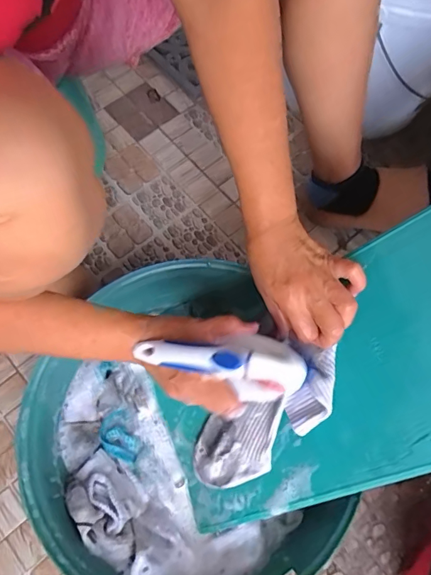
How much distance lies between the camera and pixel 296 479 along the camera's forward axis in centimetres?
42.3

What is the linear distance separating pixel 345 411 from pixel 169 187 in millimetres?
453

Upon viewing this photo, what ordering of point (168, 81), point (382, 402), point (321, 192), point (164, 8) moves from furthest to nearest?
point (168, 81) → point (321, 192) → point (164, 8) → point (382, 402)

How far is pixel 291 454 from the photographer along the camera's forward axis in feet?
1.410

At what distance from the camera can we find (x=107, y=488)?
487 millimetres

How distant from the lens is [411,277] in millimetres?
390

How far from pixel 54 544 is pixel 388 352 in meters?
0.368

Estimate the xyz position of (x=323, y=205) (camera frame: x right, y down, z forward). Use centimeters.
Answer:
(16.3, -12.3, 65.2)

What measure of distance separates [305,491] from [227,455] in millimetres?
89

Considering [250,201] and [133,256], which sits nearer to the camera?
[250,201]

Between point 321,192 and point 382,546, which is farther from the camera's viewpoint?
point 321,192

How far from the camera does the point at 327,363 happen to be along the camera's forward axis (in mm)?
404

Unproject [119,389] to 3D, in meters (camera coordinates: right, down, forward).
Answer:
(-0.122, 0.130, 0.551)

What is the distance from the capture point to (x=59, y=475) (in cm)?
48.6

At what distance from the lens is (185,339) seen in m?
0.410

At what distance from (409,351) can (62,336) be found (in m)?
0.302

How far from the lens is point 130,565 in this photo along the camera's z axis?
445 mm

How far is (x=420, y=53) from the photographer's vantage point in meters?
0.568

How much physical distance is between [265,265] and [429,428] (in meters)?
0.194

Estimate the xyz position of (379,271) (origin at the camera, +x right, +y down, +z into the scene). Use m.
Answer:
(0.152, -0.015, 0.402)

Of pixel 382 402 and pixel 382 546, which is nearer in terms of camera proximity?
pixel 382 402

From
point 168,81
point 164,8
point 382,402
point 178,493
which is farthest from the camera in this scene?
point 168,81

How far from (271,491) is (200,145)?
547 millimetres
